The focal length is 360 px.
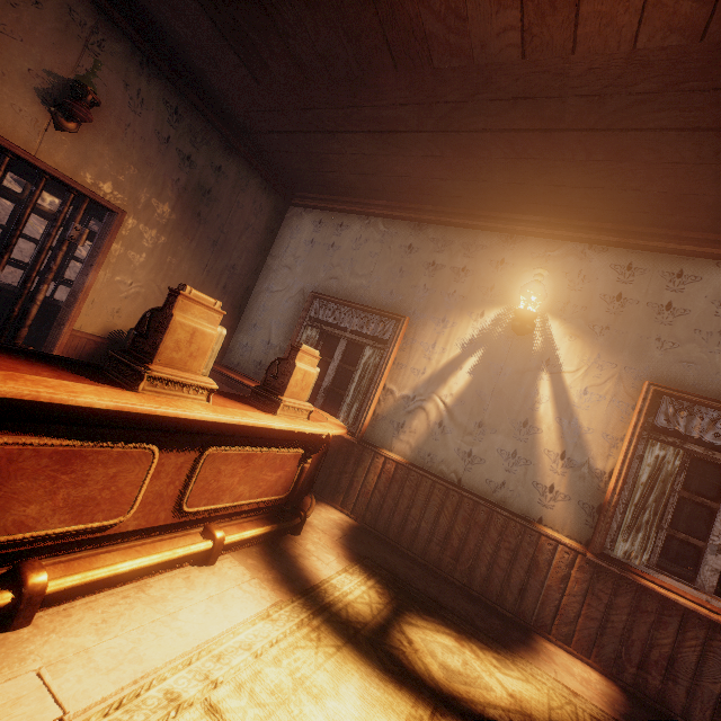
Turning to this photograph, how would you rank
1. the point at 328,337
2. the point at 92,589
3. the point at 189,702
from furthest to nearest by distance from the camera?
the point at 328,337
the point at 92,589
the point at 189,702

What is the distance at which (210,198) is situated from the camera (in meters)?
4.73

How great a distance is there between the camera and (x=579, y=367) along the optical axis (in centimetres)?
359

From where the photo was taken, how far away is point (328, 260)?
207 inches

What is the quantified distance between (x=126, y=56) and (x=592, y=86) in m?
4.22

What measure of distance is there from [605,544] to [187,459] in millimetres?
3459

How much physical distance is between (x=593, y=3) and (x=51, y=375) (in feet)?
11.2

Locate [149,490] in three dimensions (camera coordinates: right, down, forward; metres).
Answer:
(-1.12, 0.69, 1.92)

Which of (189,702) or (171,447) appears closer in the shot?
(189,702)

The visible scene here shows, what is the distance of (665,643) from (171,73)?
6.97m

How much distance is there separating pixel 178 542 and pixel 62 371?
3.95ft

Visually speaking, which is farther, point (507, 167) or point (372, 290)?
point (372, 290)

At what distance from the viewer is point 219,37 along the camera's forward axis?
3352 millimetres

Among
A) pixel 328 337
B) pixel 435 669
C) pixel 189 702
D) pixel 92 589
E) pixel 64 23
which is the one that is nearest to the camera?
pixel 189 702

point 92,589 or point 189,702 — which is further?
point 92,589

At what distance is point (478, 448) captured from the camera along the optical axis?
380 cm

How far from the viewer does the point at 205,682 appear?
153 cm

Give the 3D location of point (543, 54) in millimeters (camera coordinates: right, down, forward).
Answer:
(1225, -2047, 2412)

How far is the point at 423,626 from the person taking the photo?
2.57 meters

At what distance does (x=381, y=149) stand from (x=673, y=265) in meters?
3.15

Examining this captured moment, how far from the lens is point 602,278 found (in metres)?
3.69

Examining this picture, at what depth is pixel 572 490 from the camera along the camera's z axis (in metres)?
3.37

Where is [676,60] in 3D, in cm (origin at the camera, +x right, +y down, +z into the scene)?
(189, -180, 216)
